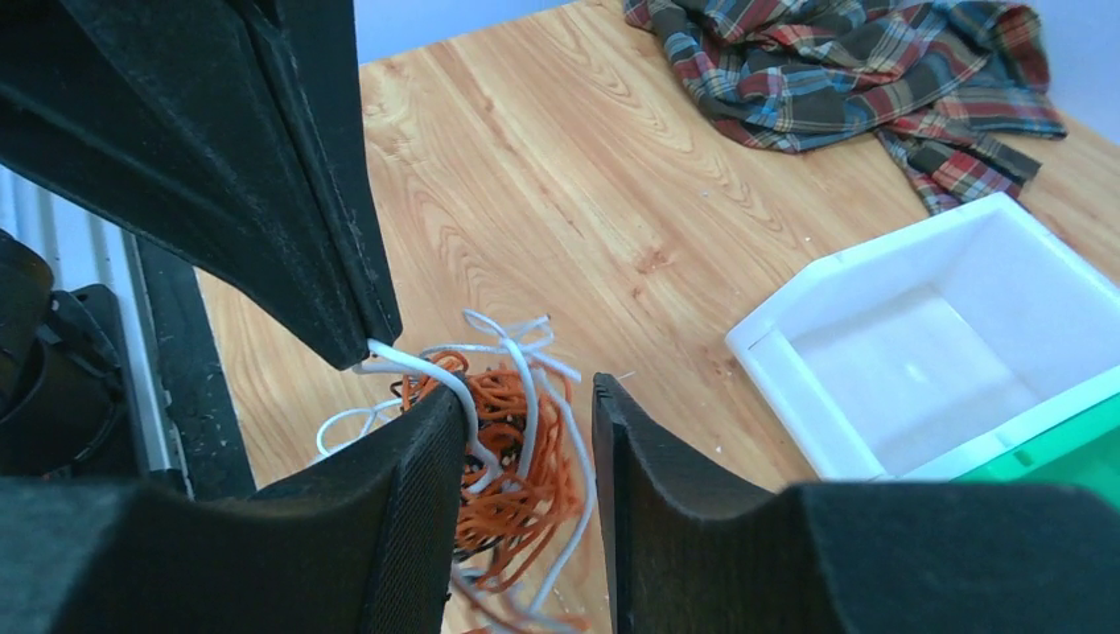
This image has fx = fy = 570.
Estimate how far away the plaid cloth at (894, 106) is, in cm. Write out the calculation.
Actual span ≈ 31.2 cm
Opposite edges: (699, 106), (1051, 106)
Apparent span = 1051 - 699 = 352 px
Depth = focal length · actual span / apparent span = 570 · 31.2 / 352 = 50.5 cm
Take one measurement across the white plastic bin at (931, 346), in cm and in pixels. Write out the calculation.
Actual span ≈ 18.5 cm
Opposite edges: (784, 422), (1087, 264)
Apparent span = √((1087 - 784)² + (422 - 264)²) = 342 px
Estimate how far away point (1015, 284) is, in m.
0.335
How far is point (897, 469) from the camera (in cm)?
31.9
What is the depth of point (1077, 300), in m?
0.307
